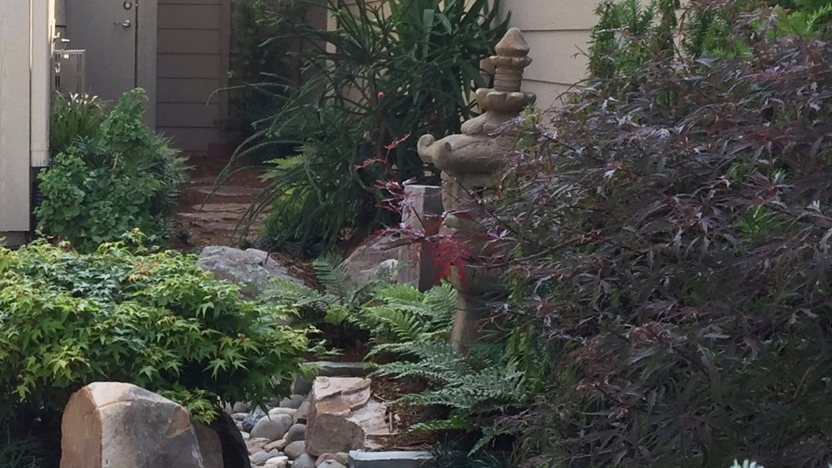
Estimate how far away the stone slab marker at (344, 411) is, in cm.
547.7
